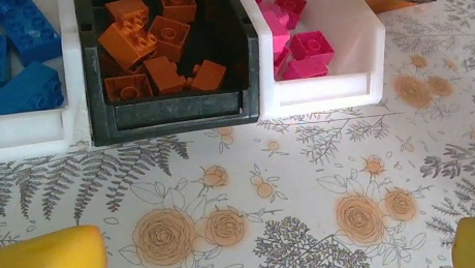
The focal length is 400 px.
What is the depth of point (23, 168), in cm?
26.9
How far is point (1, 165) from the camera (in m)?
0.27
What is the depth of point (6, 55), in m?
0.30
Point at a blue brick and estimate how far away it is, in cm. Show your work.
Position in the image: (32, 34)
Edge pixels: (12, 41), (48, 20)
Size in the image = √((48 − 12)² + (41 − 20)²) = 42 px
Actual size ≈ 3.1 cm
Depth = focal length × actual size / size in the image = 400 × 3.1 / 42 = 29.5 cm
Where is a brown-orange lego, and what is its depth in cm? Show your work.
Position in the image: (179, 5)
Edge pixels: (162, 4), (195, 4)
Size in the image = 195 − 162 = 33 px
Actual size ≈ 3.1 cm
Depth = focal length × actual size / size in the image = 400 × 3.1 / 33 = 37.6 cm
